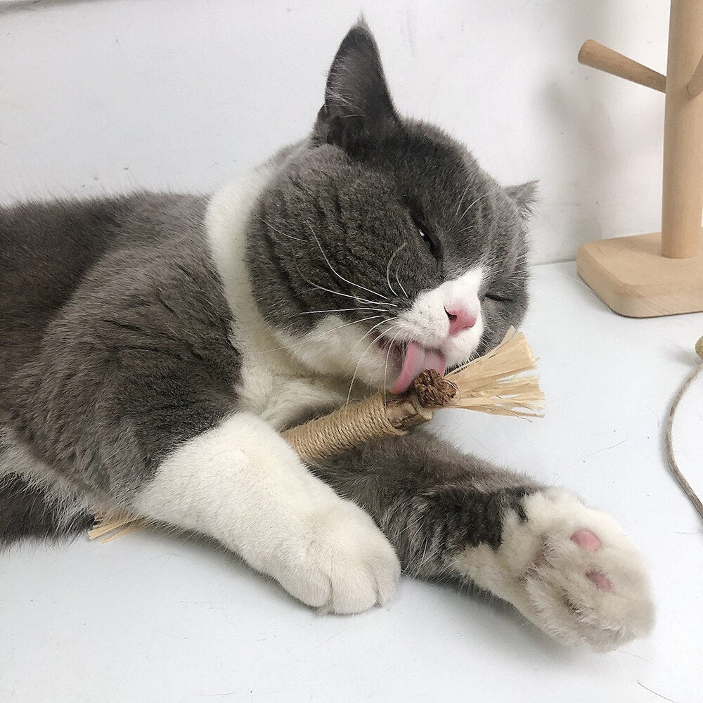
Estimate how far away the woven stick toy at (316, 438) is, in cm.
32.4
